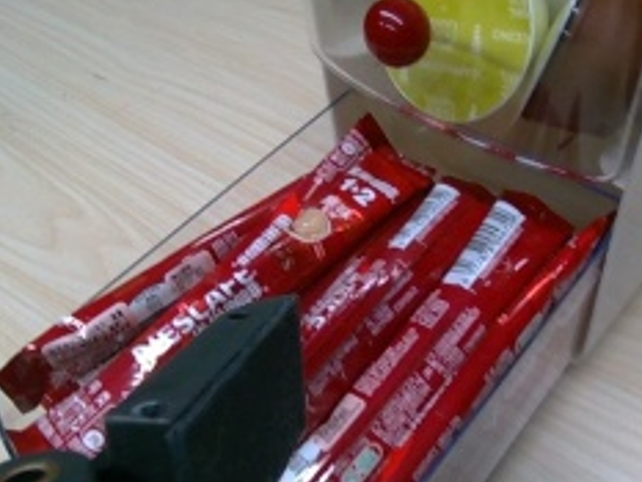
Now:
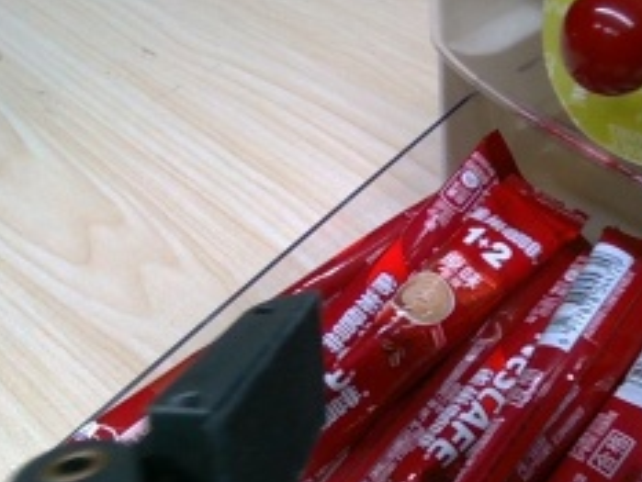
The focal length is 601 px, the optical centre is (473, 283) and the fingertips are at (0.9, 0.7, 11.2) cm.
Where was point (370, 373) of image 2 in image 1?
[269, 274]
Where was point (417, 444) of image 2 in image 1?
[304, 321]
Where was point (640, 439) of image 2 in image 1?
[452, 303]
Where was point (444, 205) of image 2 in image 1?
[329, 166]
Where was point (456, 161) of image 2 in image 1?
[341, 139]
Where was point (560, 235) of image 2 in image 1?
[414, 184]
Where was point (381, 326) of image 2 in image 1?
[277, 244]
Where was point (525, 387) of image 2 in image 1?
[376, 276]
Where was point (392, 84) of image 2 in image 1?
[312, 96]
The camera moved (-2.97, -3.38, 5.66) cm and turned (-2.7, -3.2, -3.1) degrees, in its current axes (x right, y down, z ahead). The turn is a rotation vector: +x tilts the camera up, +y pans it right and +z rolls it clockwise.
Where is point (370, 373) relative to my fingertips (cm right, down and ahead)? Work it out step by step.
In image 1: (269, 274)
Lens distortion: small
Corrected for the turn = (269, 274) rotated by (2.7, 3.2, 3.1) degrees = (307, 236)
Shift in y = 236 − 373 = -137 px
Pixels from centre = 236 − 283 = -47 px
Depth = (focal length × move down − pixels from centre × move ahead) / shift = (601 × (-3.38) − (-47) × 5.66) / (-137) = (-2031.38 − (-266.02)) / (-137) = -1765.36 / (-137) = 12.9 cm
Right of the camera = (x − centre x) × depth / focal length = (370 − 473) × 12.9 / 601 = -2.2 cm
Down from the camera = (y − centre y) × depth / focal length = (373 − 283) × 12.9 / 601 = 1.9 cm
From the fingertips = (right, down, depth) − fingertips = (-2.2, 1.9, 12.9) − (0.9, 0.7, 11.2) = (-3.1, 1.2, 1.7) cm
Between the fingers? maybe
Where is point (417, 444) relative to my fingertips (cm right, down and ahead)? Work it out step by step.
In image 1: (304, 321)
Lens distortion: small
Corrected for the turn = (304, 321) rotated by (2.7, 3.2, 3.1) degrees = (339, 284)
Shift in y = 284 − 444 = -160 px
Pixels from centre = 284 − 283 = 1 px
Depth = (focal length × move down − pixels from centre × move ahead) / shift = (601 × (-3.38) − 1 × 5.66) / (-160) = (-2031.38 − 5.66) / (-160) = -2037.04 / (-160) = 12.7 cm
Right of the camera = (x − centre x) × depth / focal length = (417 − 473) × 12.7 / 601 = -1.2 cm
Down from the camera = (y − centre y) × depth / focal length = (444 − 283) × 12.7 / 601 = 3.4 cm
From the fingertips = (right, down, depth) − fingertips = (-1.2, 3.4, 12.7) − (0.9, 0.7, 11.2) = (-2.1, 2.7, 1.5) cm
Between the fingers? no
